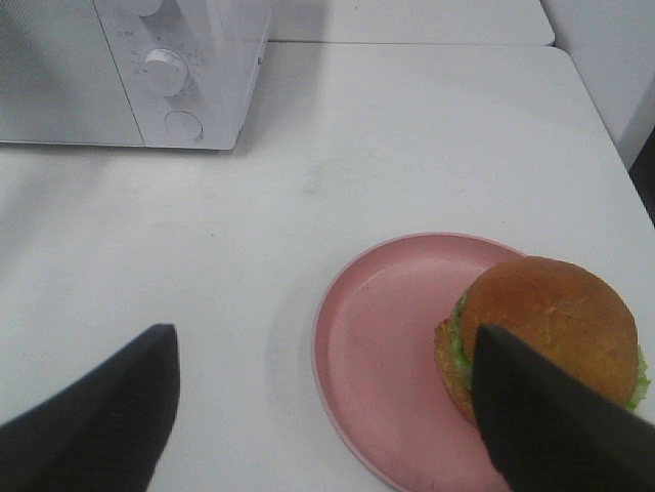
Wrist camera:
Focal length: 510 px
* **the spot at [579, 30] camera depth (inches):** 25
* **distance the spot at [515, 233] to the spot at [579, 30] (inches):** 13
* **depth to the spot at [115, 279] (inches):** 17
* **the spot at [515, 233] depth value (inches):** 18
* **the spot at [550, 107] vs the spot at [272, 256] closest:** spot at [272, 256]
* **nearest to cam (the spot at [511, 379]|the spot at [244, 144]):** spot at [511, 379]
